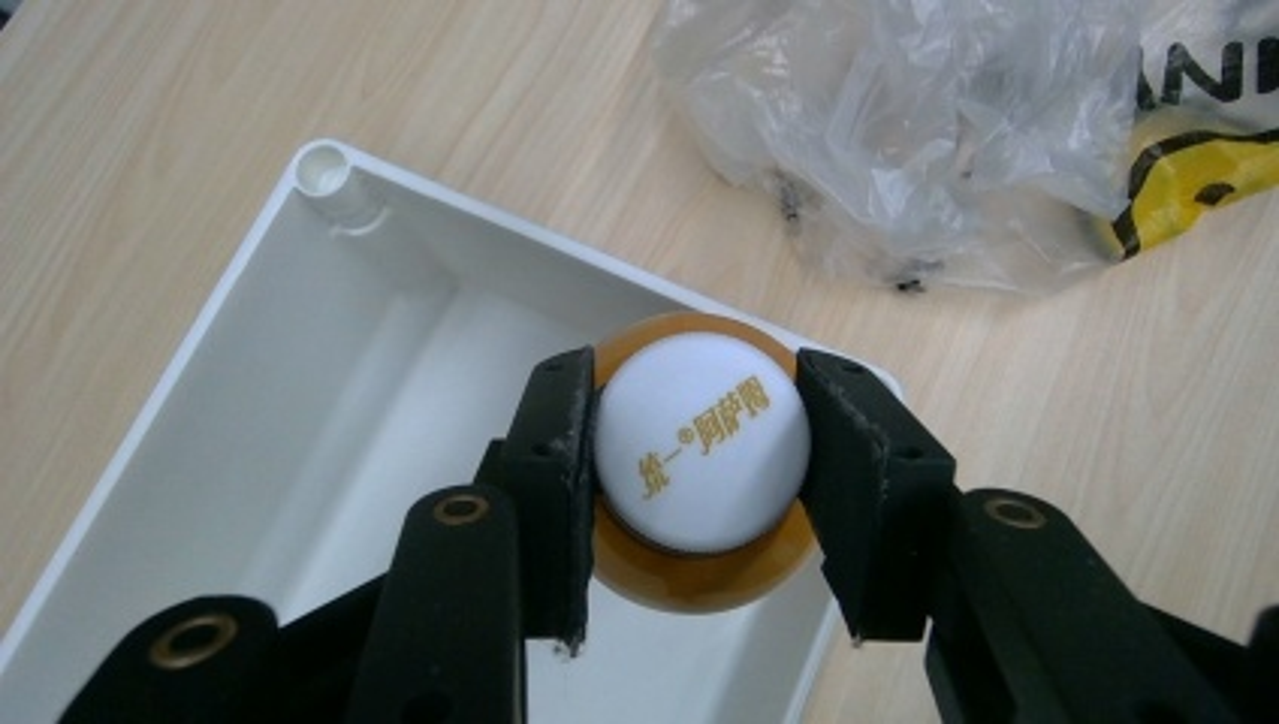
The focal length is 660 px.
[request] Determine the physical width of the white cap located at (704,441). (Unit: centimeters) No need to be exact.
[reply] 3 centimeters
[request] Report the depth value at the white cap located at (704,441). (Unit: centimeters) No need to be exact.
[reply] 9 centimeters
